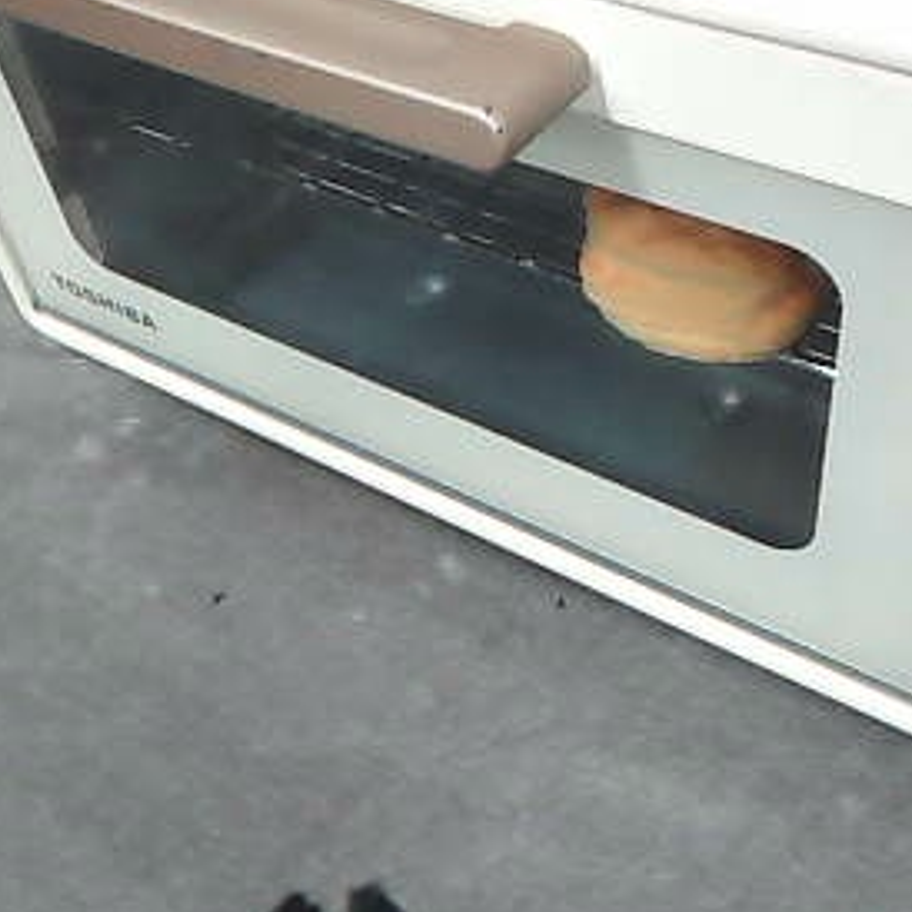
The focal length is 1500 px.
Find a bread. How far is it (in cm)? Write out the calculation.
Location: (723, 304)
Opposite edges: (581, 253), (806, 325)
Size in pixels = √((806 - 581)² + (325 - 253)²) = 236 px
Physical size ≈ 4.9 cm
Distance = focal length · physical size / size in pixels = 1500 · 4.9 / 236 = 31.1 cm
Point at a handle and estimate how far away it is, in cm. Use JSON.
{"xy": [451, 88], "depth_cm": 25.2}
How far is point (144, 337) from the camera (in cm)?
47.0
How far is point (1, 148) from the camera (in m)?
0.435
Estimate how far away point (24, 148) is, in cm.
42.8
